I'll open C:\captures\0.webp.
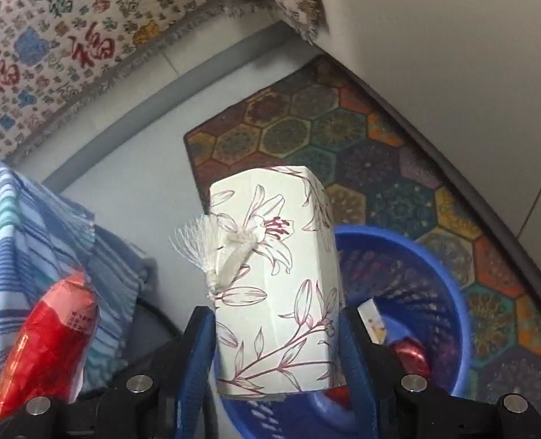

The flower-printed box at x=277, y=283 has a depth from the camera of eleven centimetres.
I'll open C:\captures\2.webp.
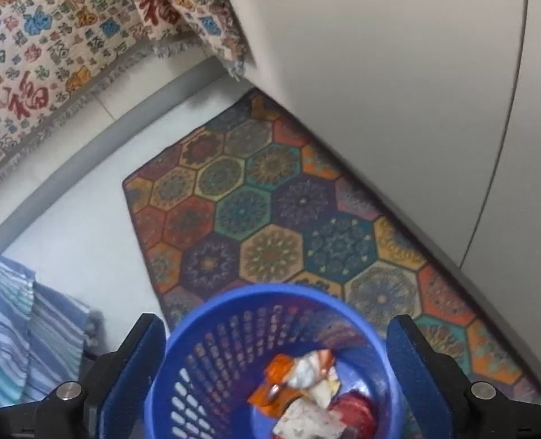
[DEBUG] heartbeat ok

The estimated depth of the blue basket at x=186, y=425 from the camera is thirty-five centimetres.
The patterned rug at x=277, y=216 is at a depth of seventy-one centimetres.
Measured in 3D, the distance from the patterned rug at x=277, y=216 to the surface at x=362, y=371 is thirty-six centimetres.
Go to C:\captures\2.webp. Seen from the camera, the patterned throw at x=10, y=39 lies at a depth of fifty-nine centimetres.
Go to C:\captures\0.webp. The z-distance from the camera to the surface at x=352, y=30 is fifty-seven centimetres.
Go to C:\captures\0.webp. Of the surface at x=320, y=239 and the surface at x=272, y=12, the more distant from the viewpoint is the surface at x=272, y=12.
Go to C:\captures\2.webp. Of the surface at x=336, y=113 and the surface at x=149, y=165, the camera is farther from the surface at x=149, y=165.
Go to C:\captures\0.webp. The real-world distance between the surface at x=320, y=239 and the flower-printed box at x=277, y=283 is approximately two centimetres.
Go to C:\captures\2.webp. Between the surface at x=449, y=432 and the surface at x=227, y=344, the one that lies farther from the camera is the surface at x=227, y=344.
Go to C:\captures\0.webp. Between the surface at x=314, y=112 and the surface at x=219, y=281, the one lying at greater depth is the surface at x=314, y=112.
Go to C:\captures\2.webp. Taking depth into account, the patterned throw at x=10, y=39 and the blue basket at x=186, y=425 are eighty-nine centimetres apart.
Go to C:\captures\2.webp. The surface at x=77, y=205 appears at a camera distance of ninety-four centimetres.
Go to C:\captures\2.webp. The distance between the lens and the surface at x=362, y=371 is forty-six centimetres.
